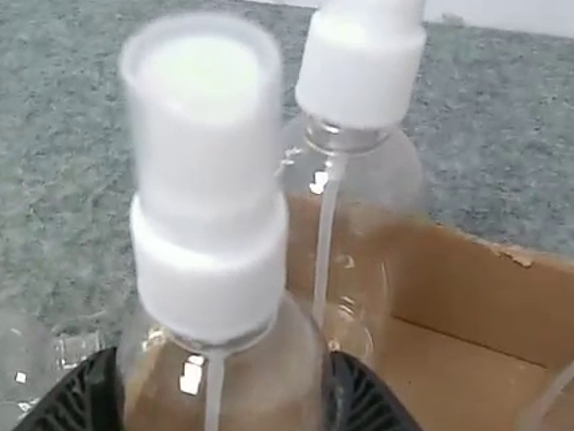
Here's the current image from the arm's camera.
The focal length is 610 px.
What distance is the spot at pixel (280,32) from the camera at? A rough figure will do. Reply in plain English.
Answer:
360 millimetres or so.
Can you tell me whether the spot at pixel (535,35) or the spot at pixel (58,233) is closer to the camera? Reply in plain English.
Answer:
I'd say the spot at pixel (58,233).
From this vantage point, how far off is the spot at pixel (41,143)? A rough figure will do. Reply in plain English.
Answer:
About 283 millimetres from the camera.
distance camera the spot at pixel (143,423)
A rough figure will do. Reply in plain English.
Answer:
Estimated at 114 millimetres.
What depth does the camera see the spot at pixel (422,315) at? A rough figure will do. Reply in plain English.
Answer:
210 millimetres.
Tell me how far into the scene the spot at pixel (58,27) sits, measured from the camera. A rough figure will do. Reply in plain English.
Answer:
About 347 millimetres.
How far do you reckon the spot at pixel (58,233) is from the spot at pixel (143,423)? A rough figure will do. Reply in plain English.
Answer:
Around 151 millimetres.
